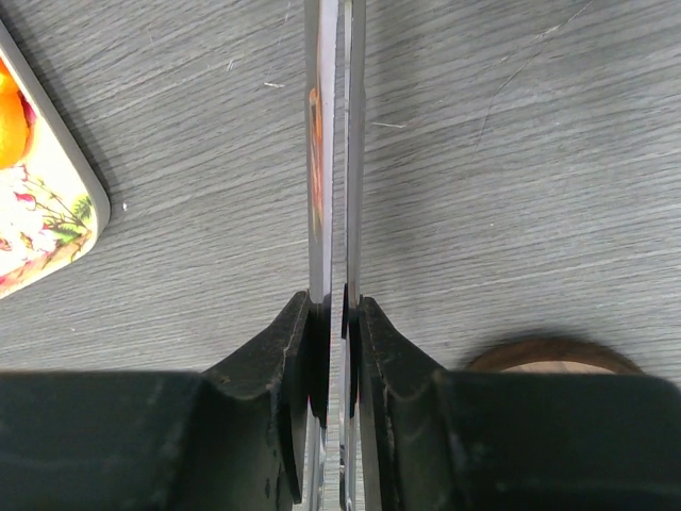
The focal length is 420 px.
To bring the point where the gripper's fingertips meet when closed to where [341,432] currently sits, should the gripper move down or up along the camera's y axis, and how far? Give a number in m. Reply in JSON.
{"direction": "down", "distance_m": 0.070}

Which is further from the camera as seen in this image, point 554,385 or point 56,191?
point 56,191

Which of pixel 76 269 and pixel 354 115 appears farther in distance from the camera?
pixel 76 269

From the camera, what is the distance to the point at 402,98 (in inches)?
5.94

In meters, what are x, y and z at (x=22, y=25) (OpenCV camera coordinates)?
(-0.136, -0.098, 0.176)

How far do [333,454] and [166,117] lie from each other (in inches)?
7.27

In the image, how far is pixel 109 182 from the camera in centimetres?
19.4

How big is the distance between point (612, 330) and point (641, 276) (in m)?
0.024

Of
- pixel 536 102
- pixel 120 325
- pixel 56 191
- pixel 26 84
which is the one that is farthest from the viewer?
pixel 120 325

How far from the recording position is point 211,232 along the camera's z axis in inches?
7.50

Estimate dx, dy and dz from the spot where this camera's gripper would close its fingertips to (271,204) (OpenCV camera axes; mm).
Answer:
(-27, -39, 29)

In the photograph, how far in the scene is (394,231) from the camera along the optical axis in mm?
170

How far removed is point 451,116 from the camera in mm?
149

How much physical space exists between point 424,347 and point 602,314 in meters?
0.072

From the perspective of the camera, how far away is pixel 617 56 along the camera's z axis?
0.431 ft

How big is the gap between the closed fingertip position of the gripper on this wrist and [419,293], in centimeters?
4.5

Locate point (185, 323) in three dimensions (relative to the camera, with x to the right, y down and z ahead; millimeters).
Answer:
(-80, 35, 214)

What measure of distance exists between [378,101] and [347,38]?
24 millimetres

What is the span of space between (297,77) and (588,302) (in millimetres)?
142

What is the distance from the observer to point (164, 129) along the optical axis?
178mm

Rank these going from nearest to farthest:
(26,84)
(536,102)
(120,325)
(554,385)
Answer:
(554,385), (536,102), (26,84), (120,325)

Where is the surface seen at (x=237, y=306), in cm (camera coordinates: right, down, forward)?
(-5.1, 2.5, 20.2)

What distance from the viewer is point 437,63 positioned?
0.144 meters

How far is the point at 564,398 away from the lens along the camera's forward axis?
0.110 ft

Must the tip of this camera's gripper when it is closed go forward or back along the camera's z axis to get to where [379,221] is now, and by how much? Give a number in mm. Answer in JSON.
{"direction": "forward", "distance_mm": 20}

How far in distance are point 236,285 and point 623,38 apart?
6.88 inches

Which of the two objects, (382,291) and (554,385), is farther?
(382,291)
